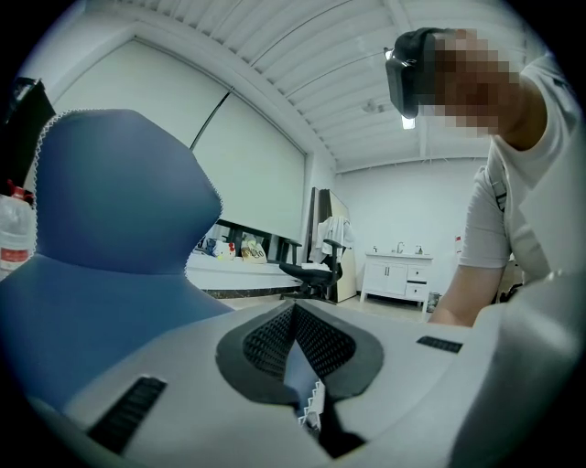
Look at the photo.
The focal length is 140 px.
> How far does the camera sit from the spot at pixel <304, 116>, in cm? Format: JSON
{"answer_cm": 205.8}
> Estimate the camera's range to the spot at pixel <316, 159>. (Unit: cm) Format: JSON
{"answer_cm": 259.0}
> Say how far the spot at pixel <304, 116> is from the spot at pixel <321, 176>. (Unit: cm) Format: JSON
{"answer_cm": 122.4}
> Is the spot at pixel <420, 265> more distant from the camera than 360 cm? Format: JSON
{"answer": false}
